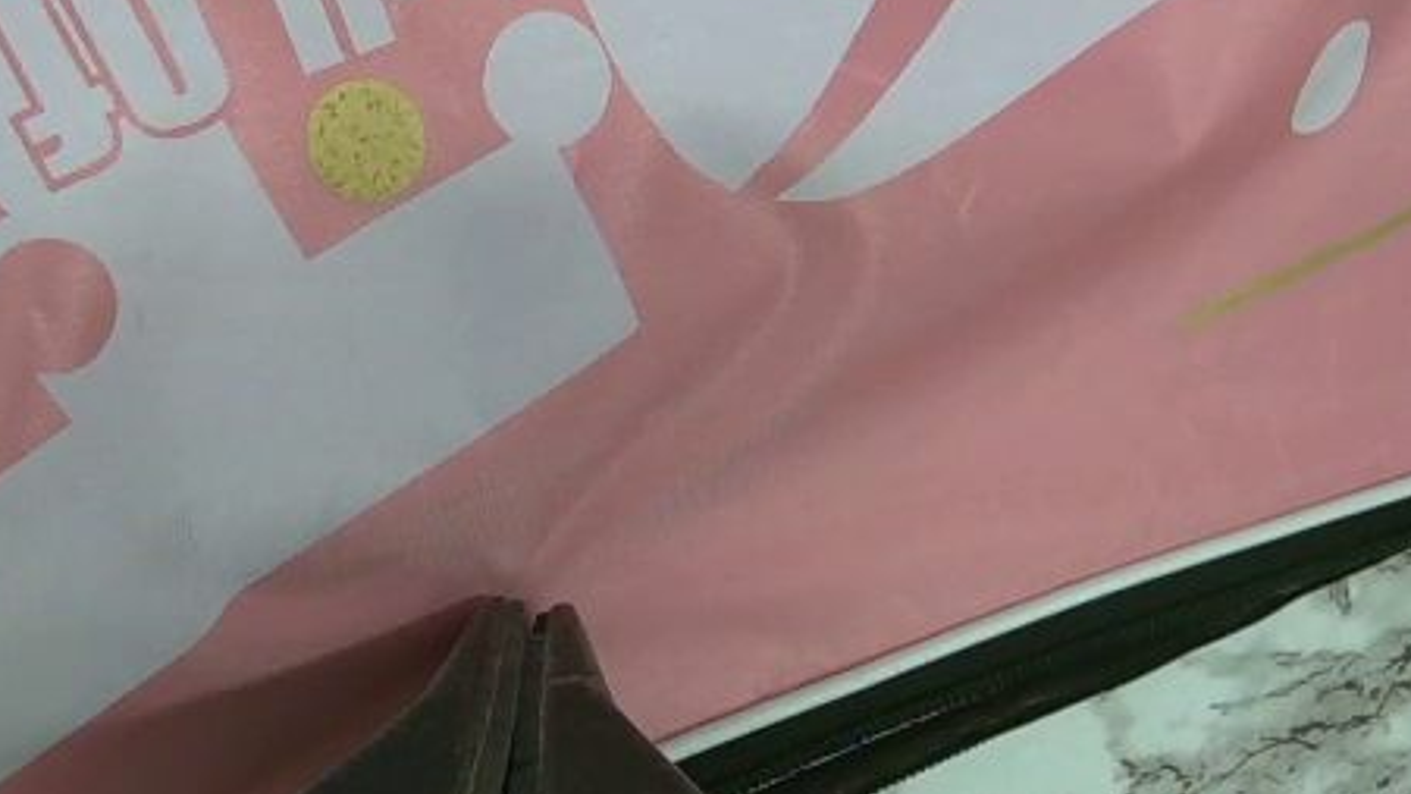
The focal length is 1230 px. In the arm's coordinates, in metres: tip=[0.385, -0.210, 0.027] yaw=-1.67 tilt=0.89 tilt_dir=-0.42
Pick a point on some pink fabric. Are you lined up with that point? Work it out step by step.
Pink fabric: pixel (826, 340)
Where the gripper would land if lowered vertically: (519, 629)
Gap right in the picture ≈ 0.042 m
Gap up in the picture ≈ 0.036 m
Picture right, in the arm's axes = (cos(yaw), sin(yaw)) = (cos(-1.67), sin(-1.67)) = (-0.099, -0.995)
Picture up, in the arm's axes = (-sin(yaw), cos(yaw)) = (0.995, -0.099)
Move = gap right · picture right + gap up · picture up = 0.042 · (-0.099, -0.995) + 0.036 · (0.995, -0.099) = (0.032, -0.045) m
Goal = tip + move = (0.385, -0.210) + (0.032, -0.045) = (0.417, -0.255) m
Distance to move = √(0.032² + (-0.045)²) = 0.055 m
Lined up (within 0.02 m)? 0.055 ≥ 0.02, so no
